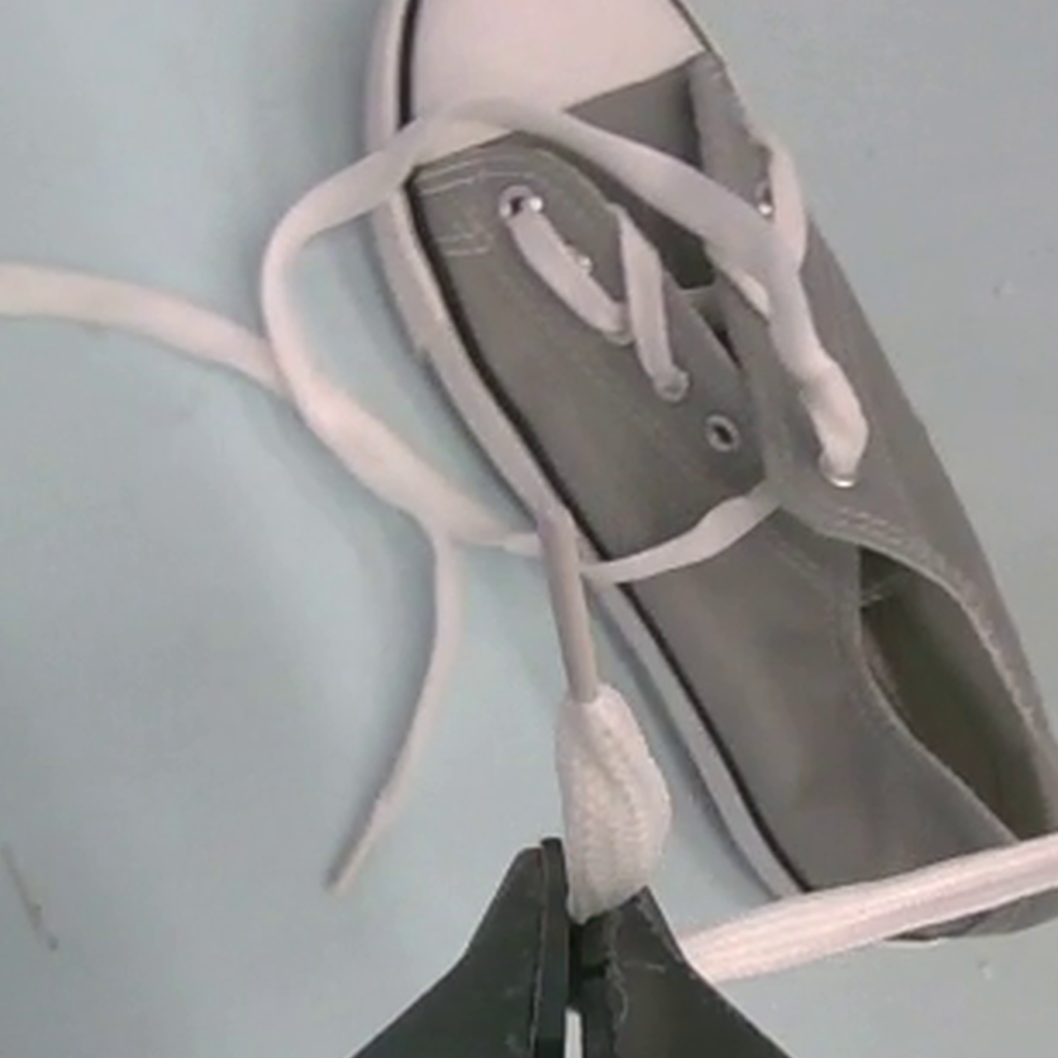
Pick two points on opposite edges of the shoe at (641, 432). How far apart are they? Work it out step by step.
Actual span ~ 8.4 cm
Edge pixels: (518, 494), (863, 322)
Apparent span = sqrt((863 - 518)**2 + (494 - 322)**2) = 385 px
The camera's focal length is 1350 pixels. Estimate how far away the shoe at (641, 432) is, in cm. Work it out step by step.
Depth = focal length * actual span / apparent span = 1350 * 8.4 / 385 = 29.5 cm
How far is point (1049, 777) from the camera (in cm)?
26.3
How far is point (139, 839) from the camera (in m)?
0.298
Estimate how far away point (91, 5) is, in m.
0.314
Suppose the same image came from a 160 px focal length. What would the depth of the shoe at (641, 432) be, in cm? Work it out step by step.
Depth = focal length * actual span / apparent span = 160 * 8.4 / 385 = 3.5 cm
